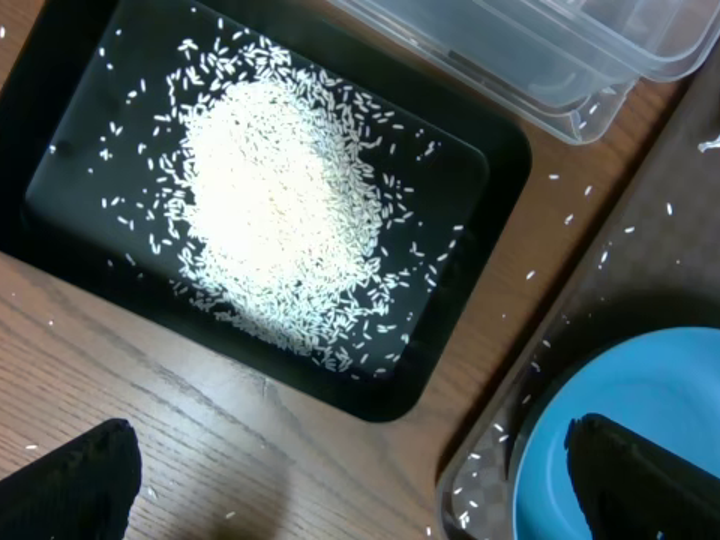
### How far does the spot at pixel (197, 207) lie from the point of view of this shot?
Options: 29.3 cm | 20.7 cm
29.3 cm

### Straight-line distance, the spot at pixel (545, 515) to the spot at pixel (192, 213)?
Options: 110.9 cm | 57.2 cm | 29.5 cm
29.5 cm

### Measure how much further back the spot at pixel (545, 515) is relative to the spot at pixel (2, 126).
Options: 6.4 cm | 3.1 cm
6.4 cm

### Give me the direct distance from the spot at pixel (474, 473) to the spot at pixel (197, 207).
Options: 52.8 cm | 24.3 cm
24.3 cm

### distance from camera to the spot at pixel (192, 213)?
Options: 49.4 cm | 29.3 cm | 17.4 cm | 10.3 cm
29.3 cm

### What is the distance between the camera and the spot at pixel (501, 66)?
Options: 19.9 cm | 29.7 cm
29.7 cm

